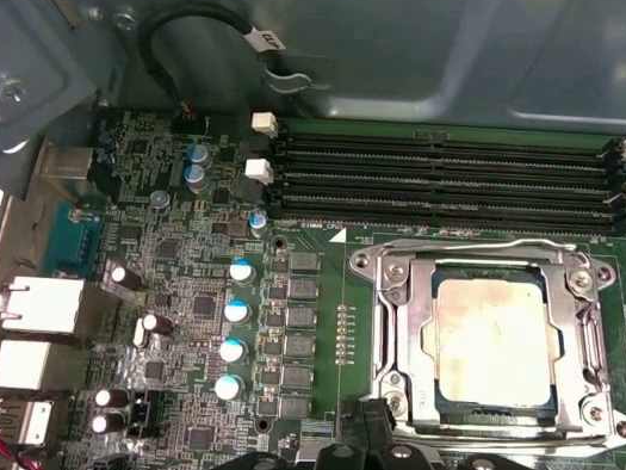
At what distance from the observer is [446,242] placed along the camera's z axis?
180mm

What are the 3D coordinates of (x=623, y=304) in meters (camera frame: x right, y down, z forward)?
(0.118, 0.027, 0.174)

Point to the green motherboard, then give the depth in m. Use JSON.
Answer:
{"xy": [311, 336], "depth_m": 0.167}

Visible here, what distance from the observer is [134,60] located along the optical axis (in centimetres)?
16.9

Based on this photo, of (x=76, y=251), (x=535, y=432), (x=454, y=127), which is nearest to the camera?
(x=535, y=432)

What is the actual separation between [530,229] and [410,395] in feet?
0.262

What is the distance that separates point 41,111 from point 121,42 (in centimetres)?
3.7

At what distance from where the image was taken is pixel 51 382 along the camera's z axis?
0.150 metres

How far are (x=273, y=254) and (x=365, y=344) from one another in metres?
0.048

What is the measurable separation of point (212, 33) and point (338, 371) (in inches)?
4.91

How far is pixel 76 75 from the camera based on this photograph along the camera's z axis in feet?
0.470

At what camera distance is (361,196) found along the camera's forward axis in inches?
7.43

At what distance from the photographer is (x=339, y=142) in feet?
0.637

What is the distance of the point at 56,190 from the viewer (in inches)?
6.99

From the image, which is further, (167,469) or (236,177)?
(236,177)

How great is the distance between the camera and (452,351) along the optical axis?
0.163 meters

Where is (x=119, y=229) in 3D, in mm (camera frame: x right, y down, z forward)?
(-75, -2, 188)
